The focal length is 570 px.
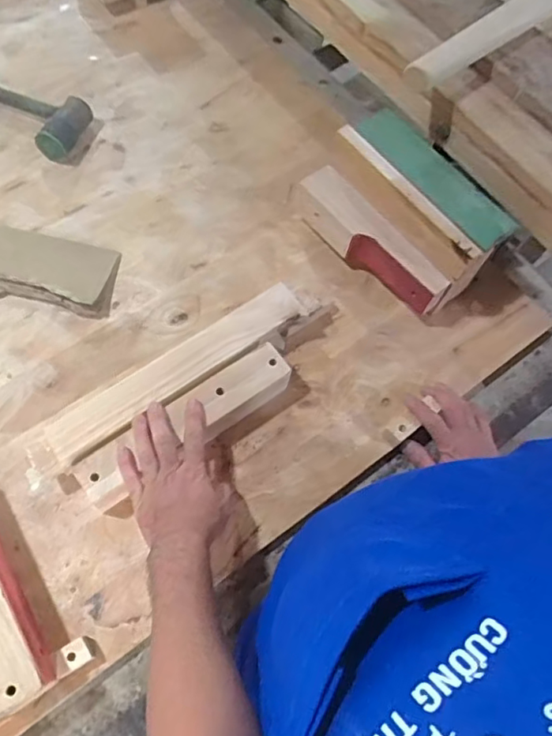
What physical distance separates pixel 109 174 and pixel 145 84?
0.20 metres

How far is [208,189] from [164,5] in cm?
44.2

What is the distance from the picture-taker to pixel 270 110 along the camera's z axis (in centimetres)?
94.9

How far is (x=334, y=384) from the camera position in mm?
748

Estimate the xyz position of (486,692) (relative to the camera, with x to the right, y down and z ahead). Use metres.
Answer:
(0.074, 0.115, 0.196)

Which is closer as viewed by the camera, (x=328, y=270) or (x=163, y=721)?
(x=163, y=721)

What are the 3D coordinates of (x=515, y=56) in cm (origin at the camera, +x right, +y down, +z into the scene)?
(28.9, -37.6, 75.0)

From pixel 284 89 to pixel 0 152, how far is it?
459mm

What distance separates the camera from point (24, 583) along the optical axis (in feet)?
1.98

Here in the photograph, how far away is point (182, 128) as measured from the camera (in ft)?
3.08

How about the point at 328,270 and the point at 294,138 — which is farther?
the point at 294,138

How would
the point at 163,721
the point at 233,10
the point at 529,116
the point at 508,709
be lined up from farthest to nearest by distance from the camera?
the point at 233,10, the point at 529,116, the point at 163,721, the point at 508,709

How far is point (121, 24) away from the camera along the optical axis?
3.425 feet

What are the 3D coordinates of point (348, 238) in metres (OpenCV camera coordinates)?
(0.094, -0.169, 0.777)

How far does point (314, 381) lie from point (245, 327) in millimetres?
121

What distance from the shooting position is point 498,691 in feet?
0.64

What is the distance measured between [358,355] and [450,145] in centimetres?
29.8

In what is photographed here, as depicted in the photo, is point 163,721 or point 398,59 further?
point 398,59

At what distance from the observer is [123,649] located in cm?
58.5

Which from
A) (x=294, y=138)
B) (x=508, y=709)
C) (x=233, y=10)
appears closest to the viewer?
(x=508, y=709)

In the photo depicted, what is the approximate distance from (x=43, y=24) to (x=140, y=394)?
78.8 centimetres

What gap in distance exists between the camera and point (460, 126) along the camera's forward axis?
76.6 centimetres

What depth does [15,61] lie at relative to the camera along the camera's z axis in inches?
38.79
